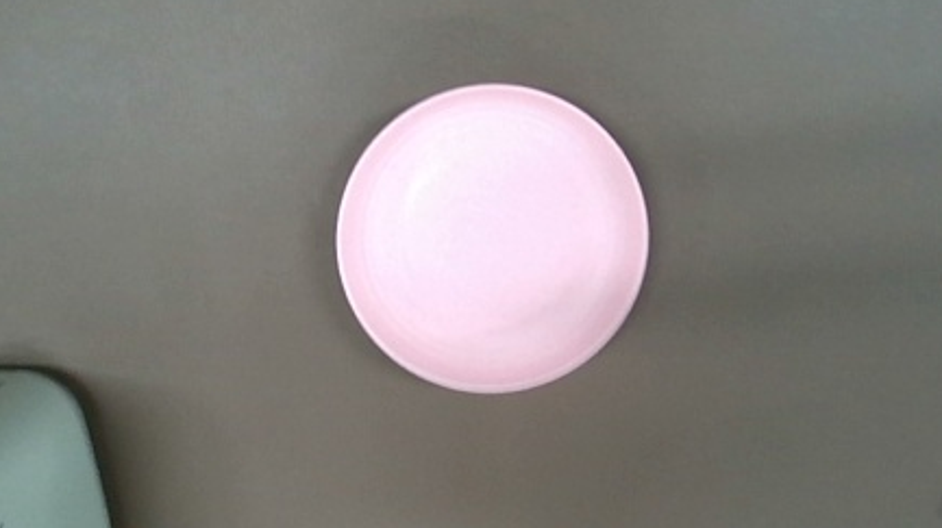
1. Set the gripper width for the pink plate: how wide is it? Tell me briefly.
The pink plate: about 0.200 metres.
